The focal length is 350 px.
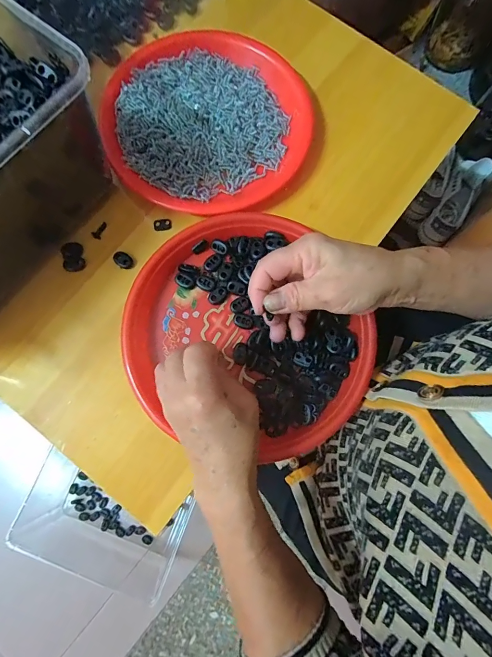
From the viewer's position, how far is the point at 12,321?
0.35m

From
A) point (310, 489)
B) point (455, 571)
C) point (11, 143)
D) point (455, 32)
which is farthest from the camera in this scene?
point (455, 32)

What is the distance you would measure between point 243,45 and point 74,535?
0.92 m

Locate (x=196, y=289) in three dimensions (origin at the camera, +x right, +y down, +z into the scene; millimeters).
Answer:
(-51, -40, 363)

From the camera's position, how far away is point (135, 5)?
430mm

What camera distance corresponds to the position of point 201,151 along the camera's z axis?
1.268 ft

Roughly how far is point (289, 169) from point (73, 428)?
343 mm

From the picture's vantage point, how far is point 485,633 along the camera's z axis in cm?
15.5

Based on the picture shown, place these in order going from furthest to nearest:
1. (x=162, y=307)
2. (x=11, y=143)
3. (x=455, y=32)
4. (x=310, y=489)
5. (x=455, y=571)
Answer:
(x=455, y=32) > (x=310, y=489) > (x=162, y=307) > (x=11, y=143) > (x=455, y=571)

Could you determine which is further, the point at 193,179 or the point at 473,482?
the point at 193,179

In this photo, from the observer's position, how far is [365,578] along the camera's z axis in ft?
0.67

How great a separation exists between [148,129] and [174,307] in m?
0.20

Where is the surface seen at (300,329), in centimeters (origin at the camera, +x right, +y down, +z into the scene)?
(4.8, 0.1, 30.5)

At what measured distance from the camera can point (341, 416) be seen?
1.075 ft

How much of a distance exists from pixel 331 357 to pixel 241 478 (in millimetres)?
148

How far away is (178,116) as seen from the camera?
1.259ft

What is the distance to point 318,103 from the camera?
1.399 feet

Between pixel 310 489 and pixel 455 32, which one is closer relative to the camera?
pixel 310 489

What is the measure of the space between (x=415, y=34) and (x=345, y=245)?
1.20 meters

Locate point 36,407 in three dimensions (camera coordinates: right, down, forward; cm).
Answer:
(-19.9, 7.5, 33.1)

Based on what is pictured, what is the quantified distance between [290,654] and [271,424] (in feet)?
0.55

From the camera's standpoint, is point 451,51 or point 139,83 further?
point 451,51

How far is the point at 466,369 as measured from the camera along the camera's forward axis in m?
0.23
